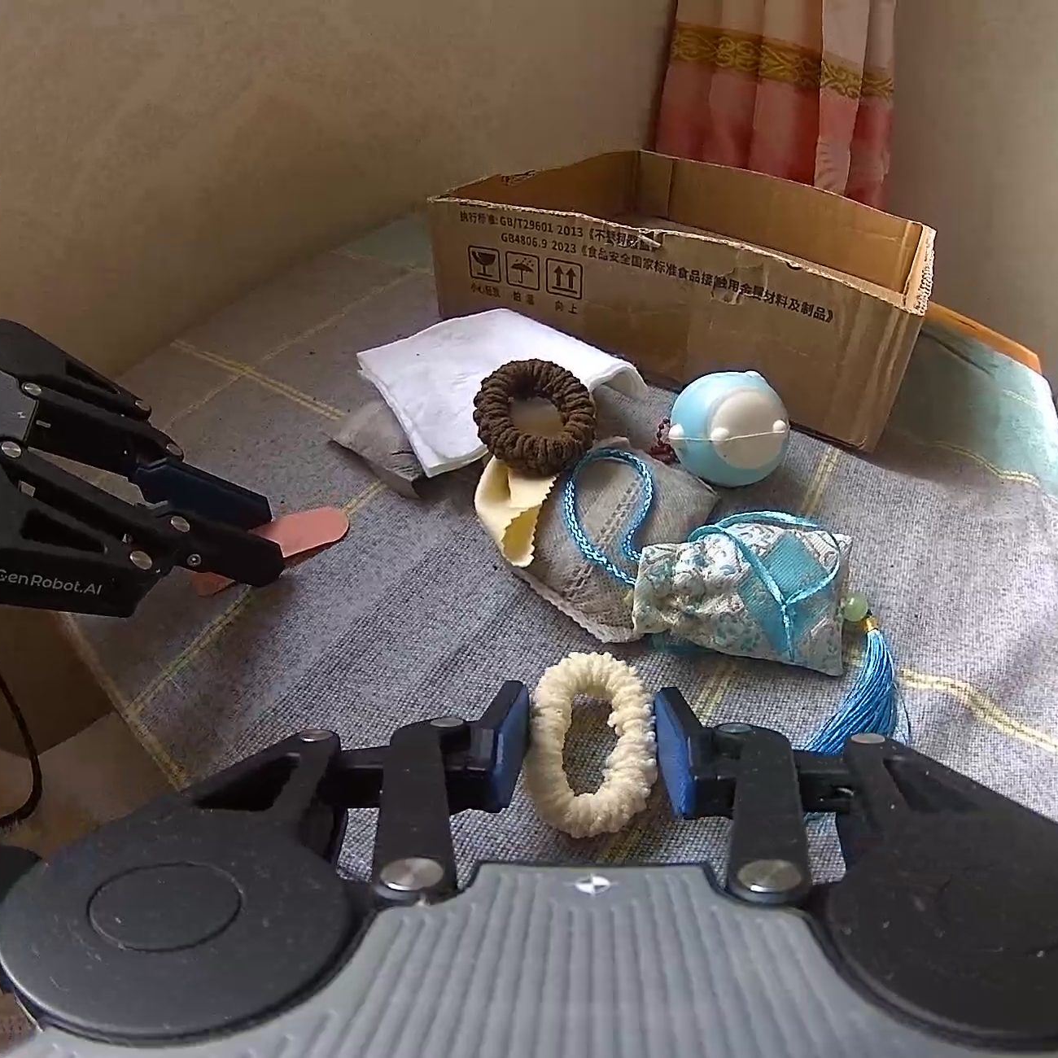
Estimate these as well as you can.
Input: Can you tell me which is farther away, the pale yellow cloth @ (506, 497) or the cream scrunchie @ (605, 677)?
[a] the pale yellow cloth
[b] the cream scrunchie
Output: a
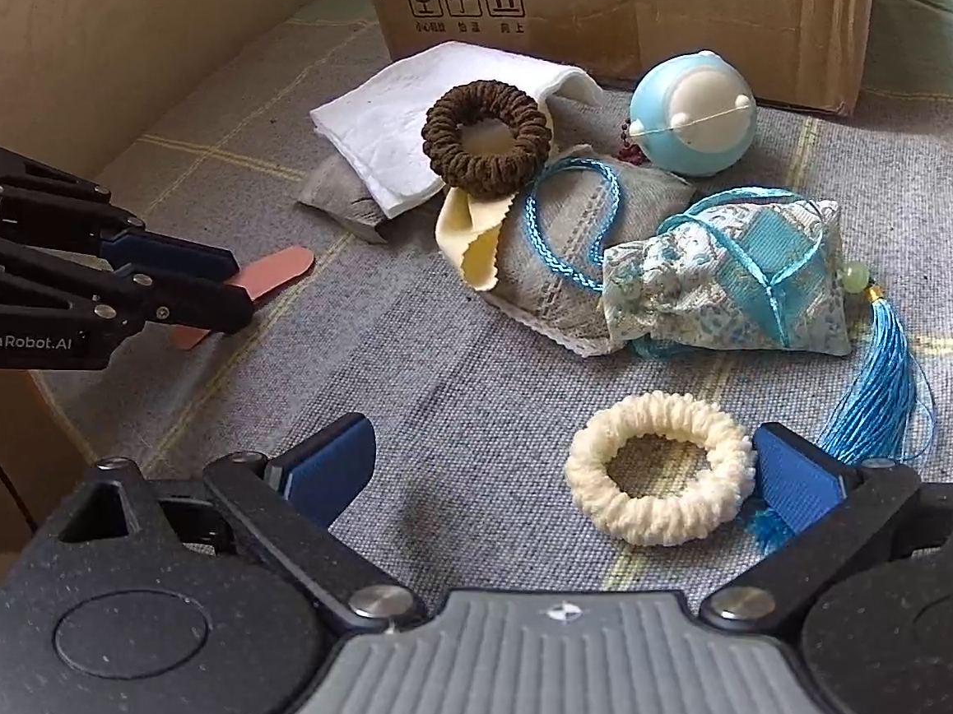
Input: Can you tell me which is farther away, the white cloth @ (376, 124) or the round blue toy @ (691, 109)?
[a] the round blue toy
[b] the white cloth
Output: b
